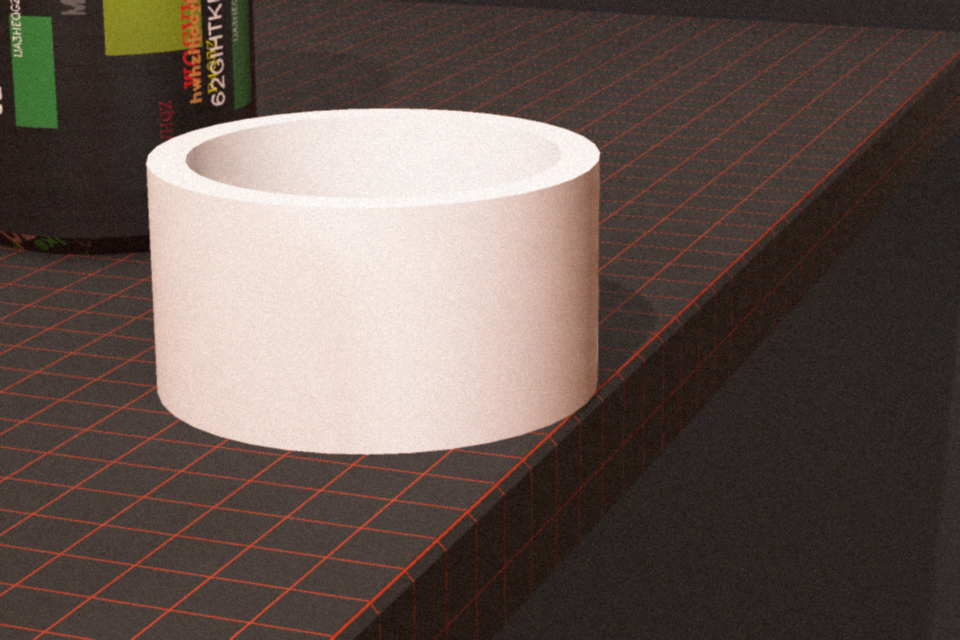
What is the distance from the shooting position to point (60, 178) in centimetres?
57.0

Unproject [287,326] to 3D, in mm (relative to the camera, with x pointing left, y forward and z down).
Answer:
(36, 436, 1)

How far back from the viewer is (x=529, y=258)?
17.40 inches

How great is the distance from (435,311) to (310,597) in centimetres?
7.7

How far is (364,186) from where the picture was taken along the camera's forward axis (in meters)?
0.511

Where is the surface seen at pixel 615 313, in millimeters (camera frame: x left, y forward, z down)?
(-31, 530, -1)

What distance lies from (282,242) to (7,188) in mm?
167

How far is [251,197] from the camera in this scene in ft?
1.427

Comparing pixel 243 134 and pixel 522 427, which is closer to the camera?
pixel 522 427

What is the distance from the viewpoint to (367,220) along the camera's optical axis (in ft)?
1.402

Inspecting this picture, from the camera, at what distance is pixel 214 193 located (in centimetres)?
43.8

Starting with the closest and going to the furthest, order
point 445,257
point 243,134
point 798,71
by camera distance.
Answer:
point 445,257, point 243,134, point 798,71

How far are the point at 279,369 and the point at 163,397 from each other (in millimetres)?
39

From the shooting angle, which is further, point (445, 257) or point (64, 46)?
point (64, 46)

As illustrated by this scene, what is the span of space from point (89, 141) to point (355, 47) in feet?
1.013

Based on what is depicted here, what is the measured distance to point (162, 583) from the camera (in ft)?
1.252

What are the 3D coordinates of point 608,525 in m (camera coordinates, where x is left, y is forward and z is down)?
(-0.055, 1.004, 0.089)

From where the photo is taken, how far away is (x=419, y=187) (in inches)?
20.09

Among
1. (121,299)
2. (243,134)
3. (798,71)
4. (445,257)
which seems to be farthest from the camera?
(798,71)

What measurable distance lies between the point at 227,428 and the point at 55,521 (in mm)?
50

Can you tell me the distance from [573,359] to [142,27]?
16.4 centimetres

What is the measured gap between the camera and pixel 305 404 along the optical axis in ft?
1.442
